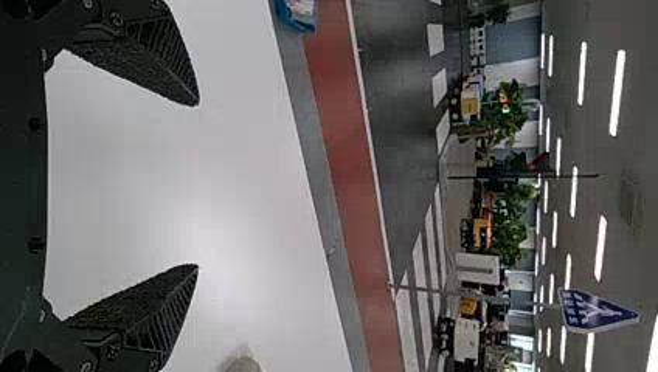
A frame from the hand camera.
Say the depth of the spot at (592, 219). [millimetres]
6469
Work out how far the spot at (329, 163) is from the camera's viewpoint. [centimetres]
240.6
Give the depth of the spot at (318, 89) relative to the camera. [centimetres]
228.3
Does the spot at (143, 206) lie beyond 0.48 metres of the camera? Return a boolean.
false
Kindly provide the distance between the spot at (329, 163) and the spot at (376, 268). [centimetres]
136.9
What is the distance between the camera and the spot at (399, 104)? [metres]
4.183
